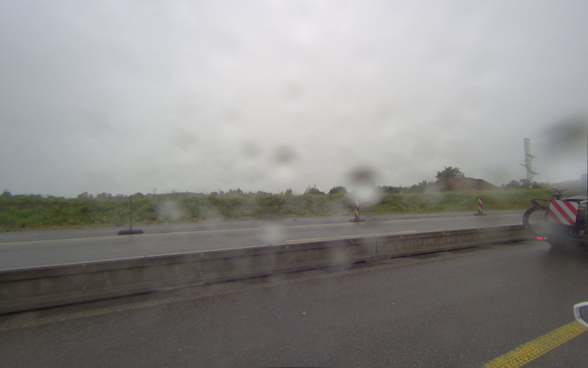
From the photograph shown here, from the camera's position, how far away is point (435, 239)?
300 inches

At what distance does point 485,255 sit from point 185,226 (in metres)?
10.2

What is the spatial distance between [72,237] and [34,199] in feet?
35.6

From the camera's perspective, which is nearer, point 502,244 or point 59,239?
point 502,244

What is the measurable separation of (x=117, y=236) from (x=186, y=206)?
34.3 ft

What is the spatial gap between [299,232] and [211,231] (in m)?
3.06

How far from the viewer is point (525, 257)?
669cm

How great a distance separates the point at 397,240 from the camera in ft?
22.8

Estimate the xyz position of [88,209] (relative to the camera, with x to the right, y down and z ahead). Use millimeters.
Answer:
(-11641, 1274, 16857)

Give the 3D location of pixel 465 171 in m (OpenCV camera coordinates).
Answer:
(11.87, -1.00, 21.19)

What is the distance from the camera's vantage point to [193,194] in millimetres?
21155

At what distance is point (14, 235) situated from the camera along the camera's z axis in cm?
989

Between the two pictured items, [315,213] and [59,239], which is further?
[315,213]

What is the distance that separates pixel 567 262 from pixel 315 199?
18992 millimetres

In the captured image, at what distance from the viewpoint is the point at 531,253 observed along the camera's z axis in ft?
21.7

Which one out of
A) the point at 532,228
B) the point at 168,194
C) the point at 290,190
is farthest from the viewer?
the point at 290,190

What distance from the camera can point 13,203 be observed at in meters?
16.0

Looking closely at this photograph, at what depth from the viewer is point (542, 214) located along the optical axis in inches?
247

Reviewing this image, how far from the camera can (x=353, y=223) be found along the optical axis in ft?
51.5

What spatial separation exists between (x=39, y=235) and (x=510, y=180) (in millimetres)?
13563

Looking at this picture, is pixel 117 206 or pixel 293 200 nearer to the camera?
pixel 117 206

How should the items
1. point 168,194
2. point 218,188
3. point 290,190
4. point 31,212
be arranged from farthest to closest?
point 290,190 > point 218,188 > point 168,194 > point 31,212

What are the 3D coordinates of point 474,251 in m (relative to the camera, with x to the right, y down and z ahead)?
(4.26, 1.48, 7.20)
